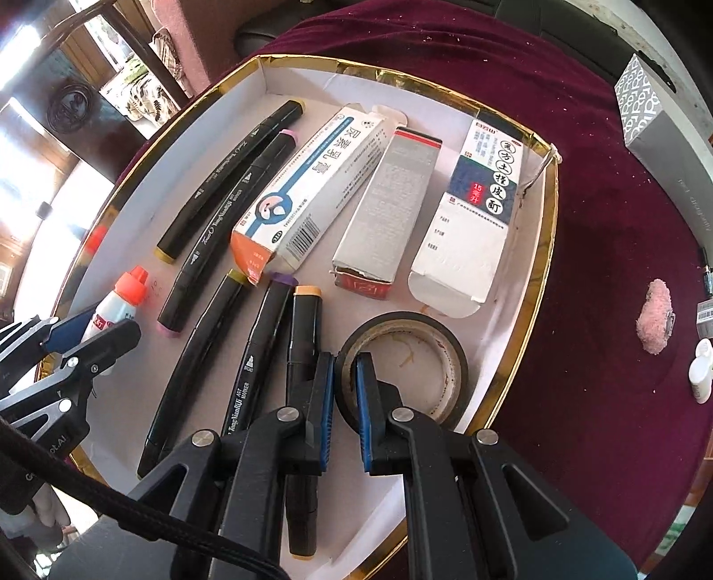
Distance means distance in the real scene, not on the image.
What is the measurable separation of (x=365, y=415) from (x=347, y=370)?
0.115ft

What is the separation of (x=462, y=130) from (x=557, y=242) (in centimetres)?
9.5

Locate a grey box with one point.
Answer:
(659,133)

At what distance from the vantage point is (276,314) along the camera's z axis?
0.409 feet

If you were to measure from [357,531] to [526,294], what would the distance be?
0.14m

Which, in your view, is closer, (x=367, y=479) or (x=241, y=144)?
(x=367, y=479)

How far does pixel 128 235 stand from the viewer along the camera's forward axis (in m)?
0.14

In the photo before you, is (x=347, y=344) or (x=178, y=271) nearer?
(x=347, y=344)

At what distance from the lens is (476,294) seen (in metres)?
0.10

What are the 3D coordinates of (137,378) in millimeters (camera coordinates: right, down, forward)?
(-130, 51, 130)

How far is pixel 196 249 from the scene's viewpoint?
0.431ft

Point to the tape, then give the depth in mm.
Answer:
(427, 330), 118 mm

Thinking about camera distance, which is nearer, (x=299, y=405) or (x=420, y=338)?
(x=299, y=405)

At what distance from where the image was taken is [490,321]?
125 mm

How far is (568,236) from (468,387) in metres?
0.13

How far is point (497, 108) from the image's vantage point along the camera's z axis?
16.7 cm

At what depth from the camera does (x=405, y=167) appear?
4.79 inches

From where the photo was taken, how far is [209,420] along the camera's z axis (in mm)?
122

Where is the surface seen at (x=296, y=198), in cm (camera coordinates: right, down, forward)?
(-2.5, -4.9, 13.1)
